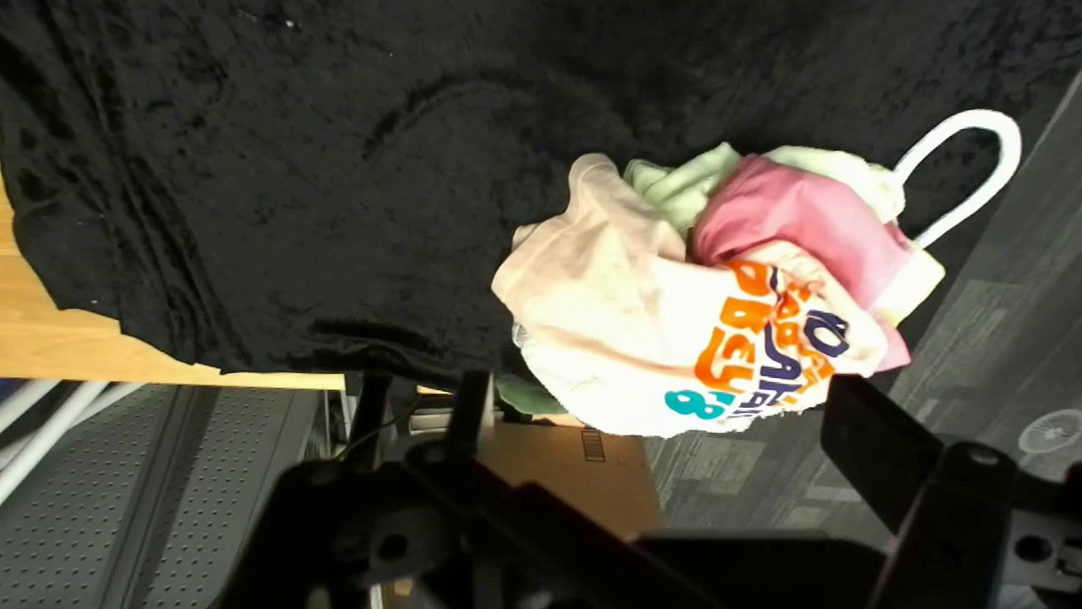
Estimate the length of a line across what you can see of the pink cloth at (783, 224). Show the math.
True size: about 16.8 cm
Edge pixels: (709, 204), (909, 259)
Size in pixels = sqrt((909 - 709)^2 + (259 - 204)^2) = 207 px
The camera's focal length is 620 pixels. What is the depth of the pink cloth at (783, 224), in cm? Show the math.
Distance = focal length * true size / size in pixels = 620 * 16.8 / 207 = 50.3 cm
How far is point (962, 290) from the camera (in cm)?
181.3
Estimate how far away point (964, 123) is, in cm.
53.2
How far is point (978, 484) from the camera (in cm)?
10.6
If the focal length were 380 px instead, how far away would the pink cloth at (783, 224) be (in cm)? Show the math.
Distance = focal length * true size / size in pixels = 380 * 16.8 / 207 = 30.8 cm
